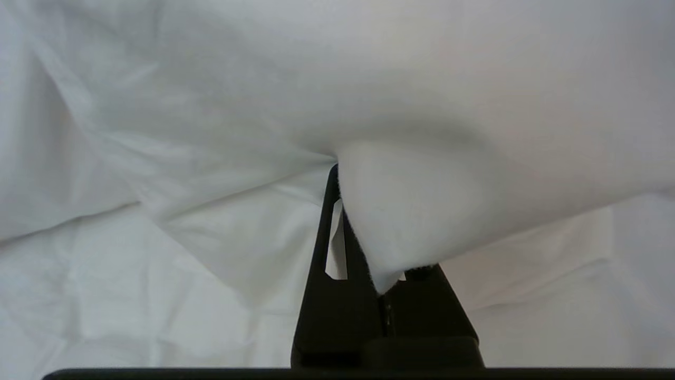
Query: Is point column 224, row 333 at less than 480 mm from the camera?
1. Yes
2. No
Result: 1
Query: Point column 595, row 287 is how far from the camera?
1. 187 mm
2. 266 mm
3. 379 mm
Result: 1
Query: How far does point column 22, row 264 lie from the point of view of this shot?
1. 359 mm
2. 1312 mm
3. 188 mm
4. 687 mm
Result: 1
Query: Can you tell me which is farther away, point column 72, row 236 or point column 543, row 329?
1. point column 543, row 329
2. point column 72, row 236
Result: 2
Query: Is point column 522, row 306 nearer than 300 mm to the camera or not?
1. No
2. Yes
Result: 2
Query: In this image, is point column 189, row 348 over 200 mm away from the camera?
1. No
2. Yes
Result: 2
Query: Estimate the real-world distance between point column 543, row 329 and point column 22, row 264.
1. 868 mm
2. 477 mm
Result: 2
